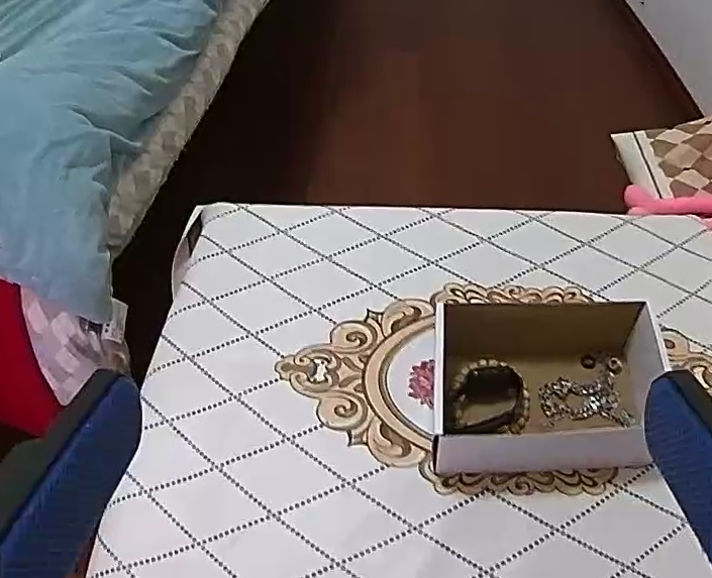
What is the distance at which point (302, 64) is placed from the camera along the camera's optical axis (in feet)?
5.766

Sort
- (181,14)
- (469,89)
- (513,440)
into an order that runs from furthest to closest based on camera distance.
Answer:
(469,89)
(181,14)
(513,440)

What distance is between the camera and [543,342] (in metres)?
0.517

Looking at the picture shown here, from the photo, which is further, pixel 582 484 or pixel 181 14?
pixel 181 14

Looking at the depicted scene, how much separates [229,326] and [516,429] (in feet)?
0.899

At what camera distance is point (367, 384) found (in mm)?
528

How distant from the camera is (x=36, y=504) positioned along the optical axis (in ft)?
0.261

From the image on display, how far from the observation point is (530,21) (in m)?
1.898

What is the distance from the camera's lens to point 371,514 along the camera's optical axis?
0.451 metres

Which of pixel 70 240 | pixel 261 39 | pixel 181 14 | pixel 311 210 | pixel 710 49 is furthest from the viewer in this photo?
pixel 261 39

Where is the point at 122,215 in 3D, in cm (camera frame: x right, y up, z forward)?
(-28.8, 8.4, 72.4)

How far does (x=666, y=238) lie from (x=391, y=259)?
0.981 ft

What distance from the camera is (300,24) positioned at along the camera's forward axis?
193.9cm

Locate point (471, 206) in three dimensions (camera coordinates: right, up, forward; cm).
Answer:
(25.0, 17.7, 132.0)

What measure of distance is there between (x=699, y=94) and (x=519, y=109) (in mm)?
490

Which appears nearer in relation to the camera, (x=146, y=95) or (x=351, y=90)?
(x=146, y=95)

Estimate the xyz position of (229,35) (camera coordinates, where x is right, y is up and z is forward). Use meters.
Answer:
(-0.230, 0.443, 1.019)

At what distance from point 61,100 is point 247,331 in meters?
0.326

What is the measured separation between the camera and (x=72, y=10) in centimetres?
81.2

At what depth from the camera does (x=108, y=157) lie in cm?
63.9

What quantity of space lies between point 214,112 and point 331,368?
1.243 m

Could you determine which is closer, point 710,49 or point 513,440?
point 513,440

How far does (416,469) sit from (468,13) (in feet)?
6.082
